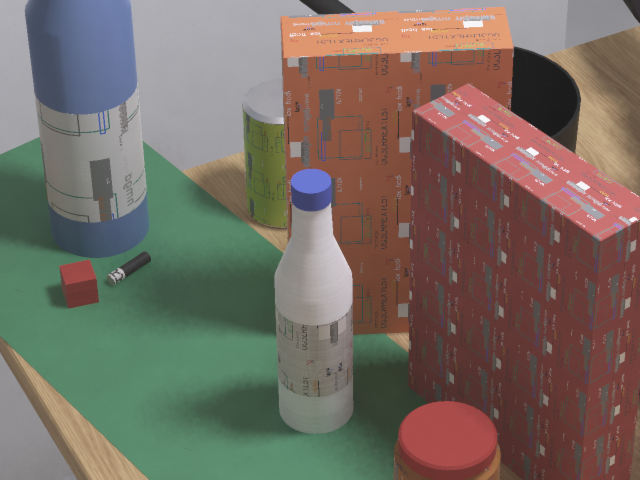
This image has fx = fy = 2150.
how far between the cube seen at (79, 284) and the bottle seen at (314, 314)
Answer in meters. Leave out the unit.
0.28
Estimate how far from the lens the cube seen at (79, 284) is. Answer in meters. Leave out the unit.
1.83
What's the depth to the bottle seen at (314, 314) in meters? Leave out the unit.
1.64
